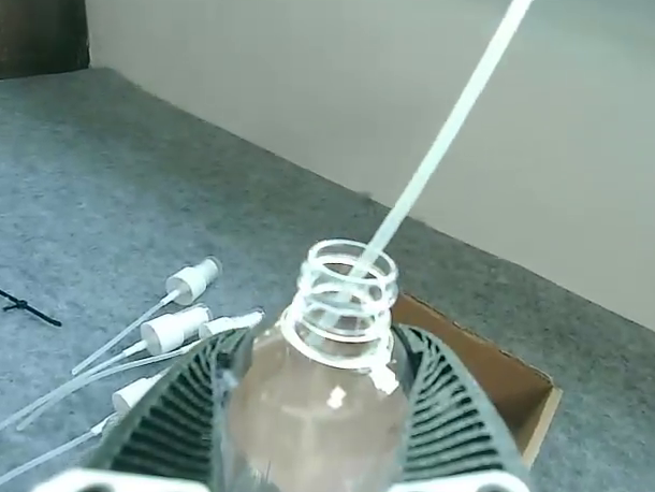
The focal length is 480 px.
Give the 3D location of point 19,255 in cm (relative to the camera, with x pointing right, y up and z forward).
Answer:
(-22.0, -0.7, 35.3)

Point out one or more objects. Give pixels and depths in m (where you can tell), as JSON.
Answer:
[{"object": "cardboard box", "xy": [514, 387], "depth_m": 0.299}, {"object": "clear plastic bottle", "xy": [320, 413]}, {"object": "black cable tie", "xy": [22, 304]}, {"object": "thin white dip tube", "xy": [446, 145]}]

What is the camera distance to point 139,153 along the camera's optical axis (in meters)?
0.503

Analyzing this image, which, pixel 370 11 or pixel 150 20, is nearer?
pixel 370 11

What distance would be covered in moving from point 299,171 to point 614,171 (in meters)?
0.300

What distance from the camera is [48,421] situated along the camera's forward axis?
0.256 meters

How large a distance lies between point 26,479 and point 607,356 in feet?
1.255

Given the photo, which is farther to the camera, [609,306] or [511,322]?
[609,306]

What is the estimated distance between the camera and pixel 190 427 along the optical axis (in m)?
0.085

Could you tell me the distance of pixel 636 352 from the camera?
377 mm

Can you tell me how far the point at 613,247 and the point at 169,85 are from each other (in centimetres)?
52.2

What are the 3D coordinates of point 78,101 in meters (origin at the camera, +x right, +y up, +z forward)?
(-0.292, 0.170, 0.576)

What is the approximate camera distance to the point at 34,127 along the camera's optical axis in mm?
510

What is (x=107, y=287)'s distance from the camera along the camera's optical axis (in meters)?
0.342

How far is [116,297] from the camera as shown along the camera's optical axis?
13.23 inches

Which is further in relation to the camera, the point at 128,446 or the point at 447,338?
the point at 447,338

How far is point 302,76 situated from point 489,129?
0.199 meters

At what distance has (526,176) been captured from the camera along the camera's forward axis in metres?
0.412
